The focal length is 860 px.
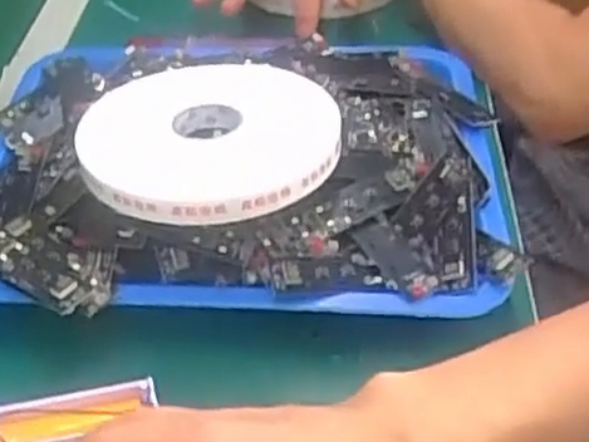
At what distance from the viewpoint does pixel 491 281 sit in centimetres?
48.0

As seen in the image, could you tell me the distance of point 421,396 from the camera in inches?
15.00

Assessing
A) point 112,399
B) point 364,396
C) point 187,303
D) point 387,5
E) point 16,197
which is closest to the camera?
point 364,396

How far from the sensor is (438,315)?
47.5 centimetres

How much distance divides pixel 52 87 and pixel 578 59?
38.0cm

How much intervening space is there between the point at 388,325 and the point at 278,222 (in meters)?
0.081

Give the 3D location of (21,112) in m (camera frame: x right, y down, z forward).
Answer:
(-0.195, -0.077, 0.600)

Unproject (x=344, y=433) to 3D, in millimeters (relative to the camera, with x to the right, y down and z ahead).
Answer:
(19, 84, 358)

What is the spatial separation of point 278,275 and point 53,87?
259 mm

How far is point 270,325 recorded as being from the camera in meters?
0.477

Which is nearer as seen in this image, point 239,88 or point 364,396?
point 364,396

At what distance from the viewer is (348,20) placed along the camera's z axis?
2.451ft

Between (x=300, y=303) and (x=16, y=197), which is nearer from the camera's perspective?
(x=300, y=303)

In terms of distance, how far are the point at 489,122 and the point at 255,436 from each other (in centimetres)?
32.0

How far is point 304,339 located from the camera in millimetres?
481

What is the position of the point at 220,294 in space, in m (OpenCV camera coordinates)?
(-0.041, 0.040, 0.475)

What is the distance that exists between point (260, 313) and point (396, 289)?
2.90 inches

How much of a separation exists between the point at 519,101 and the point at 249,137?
24.9cm

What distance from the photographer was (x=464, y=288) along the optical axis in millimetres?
479

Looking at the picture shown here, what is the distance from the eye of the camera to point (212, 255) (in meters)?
0.486

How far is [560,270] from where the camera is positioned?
838 mm

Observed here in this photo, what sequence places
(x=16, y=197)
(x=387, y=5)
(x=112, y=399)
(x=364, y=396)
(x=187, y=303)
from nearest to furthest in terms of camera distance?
(x=364, y=396), (x=112, y=399), (x=187, y=303), (x=16, y=197), (x=387, y=5)

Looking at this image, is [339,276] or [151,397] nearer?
[151,397]
